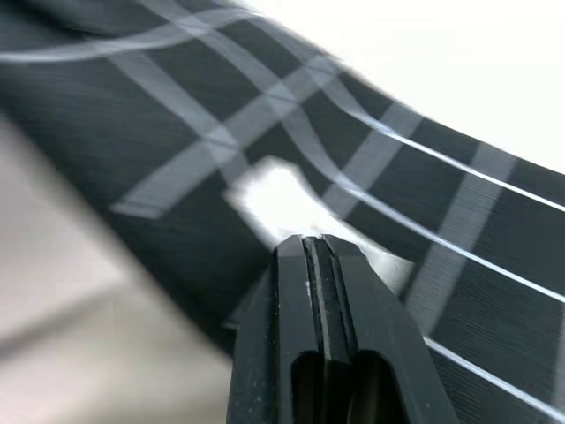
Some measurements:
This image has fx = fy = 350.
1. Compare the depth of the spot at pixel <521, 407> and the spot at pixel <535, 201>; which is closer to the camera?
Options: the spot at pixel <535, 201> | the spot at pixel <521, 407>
the spot at pixel <521, 407>
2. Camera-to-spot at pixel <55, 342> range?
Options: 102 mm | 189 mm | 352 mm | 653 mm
102 mm
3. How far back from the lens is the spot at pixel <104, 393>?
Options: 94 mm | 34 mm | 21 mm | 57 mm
94 mm
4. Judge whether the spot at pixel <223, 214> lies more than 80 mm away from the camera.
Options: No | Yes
Yes
